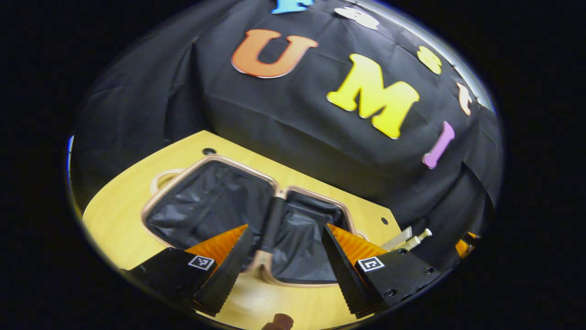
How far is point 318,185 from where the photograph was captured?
589mm

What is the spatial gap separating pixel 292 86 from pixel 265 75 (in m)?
0.116

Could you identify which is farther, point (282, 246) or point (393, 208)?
point (393, 208)

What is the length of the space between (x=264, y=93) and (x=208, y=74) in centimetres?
29.1

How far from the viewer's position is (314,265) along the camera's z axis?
257 millimetres

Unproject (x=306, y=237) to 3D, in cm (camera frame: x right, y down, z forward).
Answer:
(3.5, 20.2, 32.4)

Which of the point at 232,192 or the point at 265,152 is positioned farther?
the point at 265,152

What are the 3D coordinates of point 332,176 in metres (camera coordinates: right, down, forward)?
(0.171, 0.048, 0.600)

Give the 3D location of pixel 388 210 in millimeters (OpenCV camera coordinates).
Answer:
(542, 281, 656)

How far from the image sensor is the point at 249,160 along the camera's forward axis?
0.521 meters

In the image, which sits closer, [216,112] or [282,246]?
[282,246]

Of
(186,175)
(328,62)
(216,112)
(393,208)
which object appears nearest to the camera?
(186,175)

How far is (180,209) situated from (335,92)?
0.582 meters

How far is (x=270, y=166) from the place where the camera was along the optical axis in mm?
552

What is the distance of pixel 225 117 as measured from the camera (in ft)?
1.668

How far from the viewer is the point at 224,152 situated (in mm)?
481

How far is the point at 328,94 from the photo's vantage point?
1.452 ft

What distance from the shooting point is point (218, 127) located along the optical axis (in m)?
0.534

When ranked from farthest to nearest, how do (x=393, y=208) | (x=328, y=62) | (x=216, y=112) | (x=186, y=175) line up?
(x=393, y=208) > (x=216, y=112) > (x=328, y=62) > (x=186, y=175)

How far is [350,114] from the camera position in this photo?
0.468m

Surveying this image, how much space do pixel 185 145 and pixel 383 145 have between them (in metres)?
0.747

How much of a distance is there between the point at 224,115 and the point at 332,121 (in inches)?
16.57

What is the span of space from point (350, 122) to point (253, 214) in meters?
0.463
